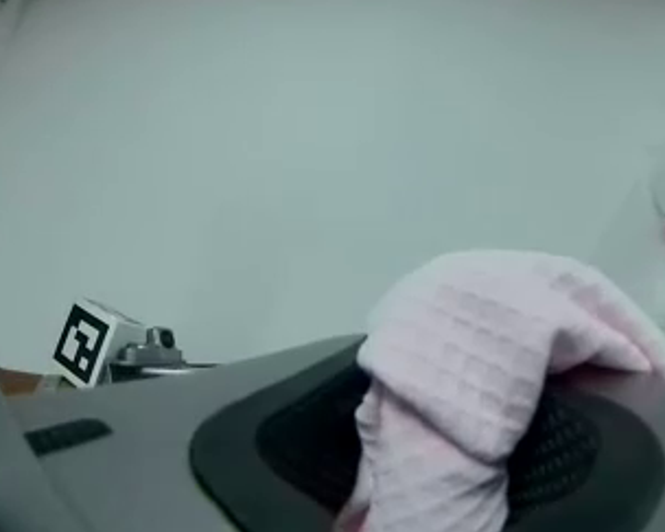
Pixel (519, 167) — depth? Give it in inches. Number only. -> 35.7
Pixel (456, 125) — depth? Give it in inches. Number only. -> 37.0
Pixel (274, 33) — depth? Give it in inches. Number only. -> 40.8
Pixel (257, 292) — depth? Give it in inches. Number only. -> 38.9
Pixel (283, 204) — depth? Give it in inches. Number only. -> 39.0
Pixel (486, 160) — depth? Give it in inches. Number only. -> 36.3
